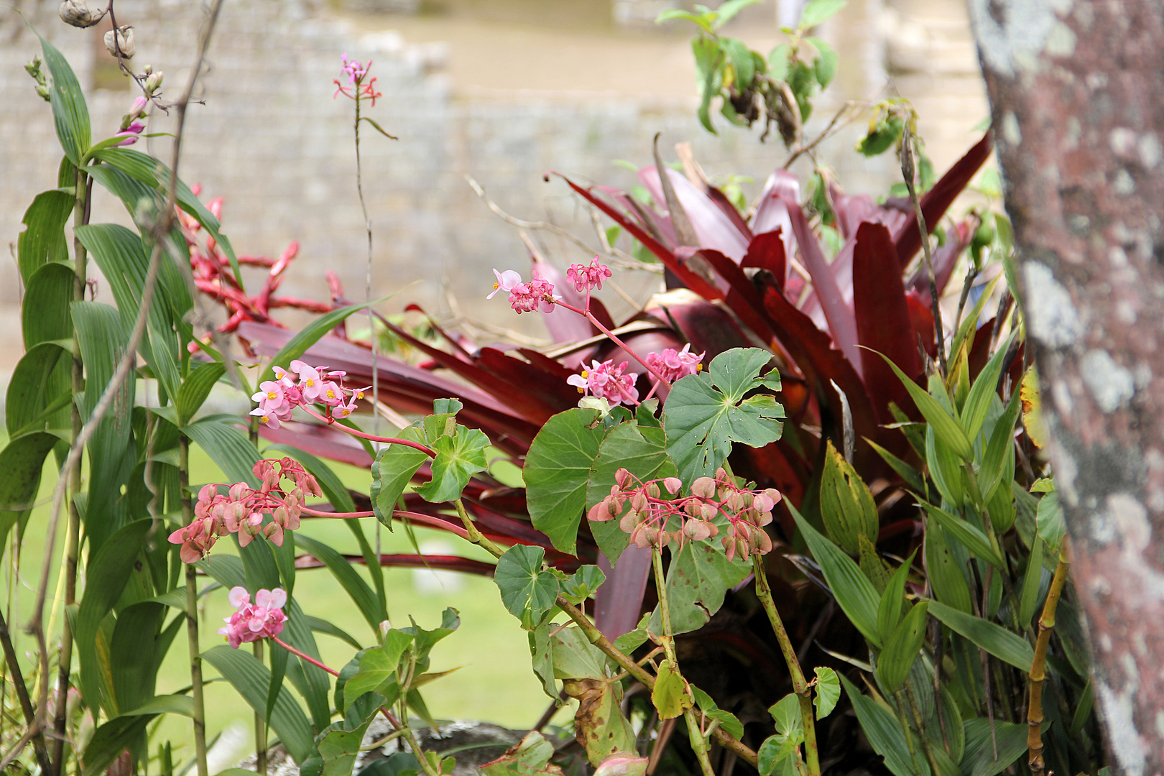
### Which is at less depth: the dark red leaf at (881, 319) or the flower cluster at (689, 511)?
The flower cluster.

### How much does the flower cluster at (689, 511) measure along its longest side (centimetres)? No need to be exact. Say it as you would aloud.
Eleven centimetres.

